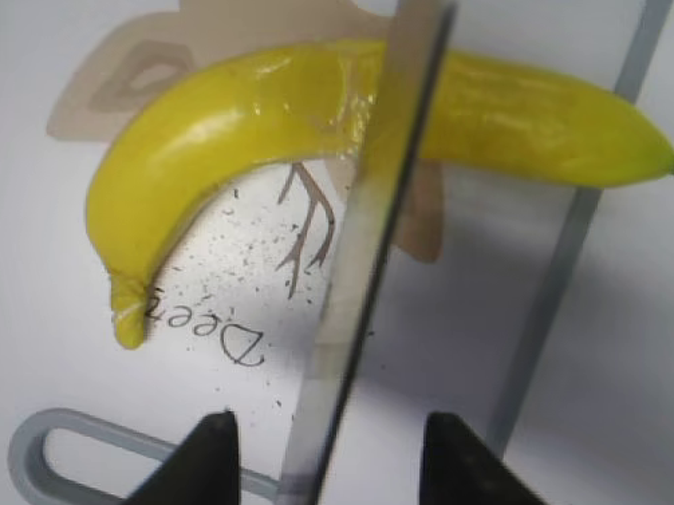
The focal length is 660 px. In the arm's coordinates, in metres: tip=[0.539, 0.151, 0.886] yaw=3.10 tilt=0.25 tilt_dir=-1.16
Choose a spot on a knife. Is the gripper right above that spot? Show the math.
Knife: pixel (420, 27)
Spot straight below the gripper: (361, 338)
Gap right in the picture ≈ 0.017 m
Gap up in the picture ≈ 0.103 m
Picture right, in the arm's axes = (cos(yaw), sin(yaw)) = (cos(3.10), sin(3.10)) = (-0.999, 0.042)
Picture up, in the arm's axes = (-sin(yaw), cos(yaw)) = (-0.042, -0.999)
Move = gap right × picture right + gap up × picture up = 0.017 × (-0.999, 0.042) + 0.103 × (-0.042, -0.999) = (-0.021, -0.102) m
Goal = tip + move = (0.539, 0.151) + (-0.021, -0.102) = (0.518, 0.049) m
Length of the move = √((-0.021)² + (-0.102)²) = 0.104 m
Lined up (within 0.02 m)? 0.104 ≥ 0.02, so no
